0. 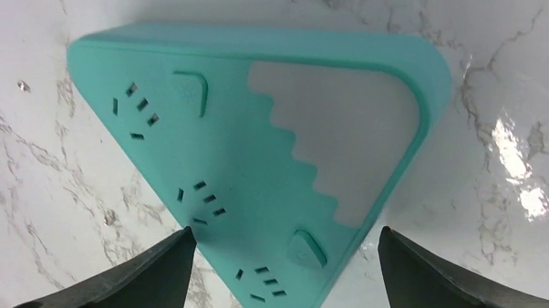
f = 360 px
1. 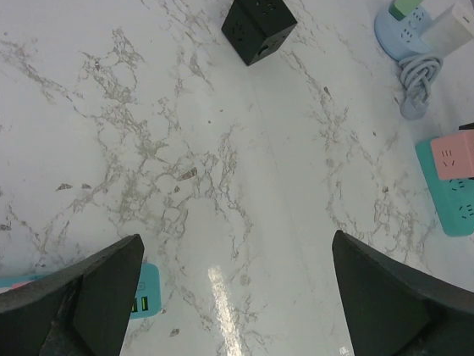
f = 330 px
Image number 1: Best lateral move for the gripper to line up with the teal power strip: left.
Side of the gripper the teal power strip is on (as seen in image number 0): left
